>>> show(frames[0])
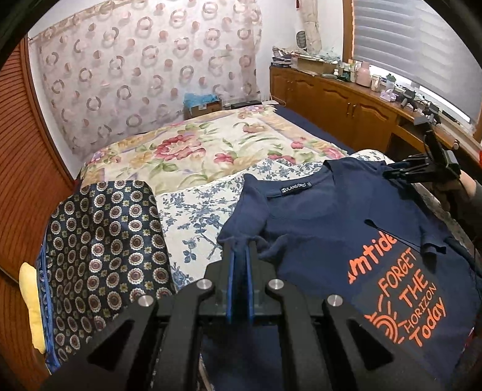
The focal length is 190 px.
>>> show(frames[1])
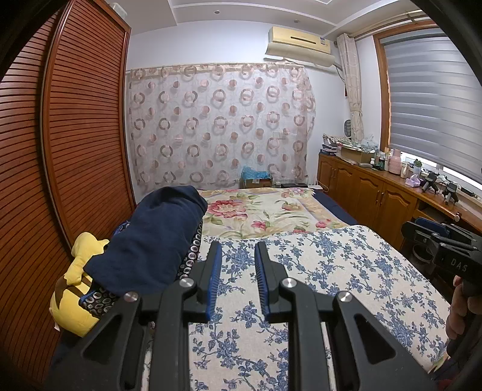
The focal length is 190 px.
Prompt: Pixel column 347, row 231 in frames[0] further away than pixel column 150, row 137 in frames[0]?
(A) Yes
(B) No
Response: (B)

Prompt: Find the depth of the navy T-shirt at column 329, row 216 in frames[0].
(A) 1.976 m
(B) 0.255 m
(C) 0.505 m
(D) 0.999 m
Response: (B)

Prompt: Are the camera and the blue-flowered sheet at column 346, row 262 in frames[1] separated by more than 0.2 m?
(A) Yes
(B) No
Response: (A)

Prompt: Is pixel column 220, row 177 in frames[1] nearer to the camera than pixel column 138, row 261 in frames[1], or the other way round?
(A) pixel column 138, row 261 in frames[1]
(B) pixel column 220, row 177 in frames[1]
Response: (A)

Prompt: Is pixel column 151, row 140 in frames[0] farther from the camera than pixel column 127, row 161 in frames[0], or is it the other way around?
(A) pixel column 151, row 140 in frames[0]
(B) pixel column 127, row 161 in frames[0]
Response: (A)

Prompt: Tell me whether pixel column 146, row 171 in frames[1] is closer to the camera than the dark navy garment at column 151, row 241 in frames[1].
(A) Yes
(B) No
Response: (B)

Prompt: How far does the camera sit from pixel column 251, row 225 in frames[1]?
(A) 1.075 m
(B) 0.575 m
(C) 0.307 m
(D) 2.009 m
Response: (A)

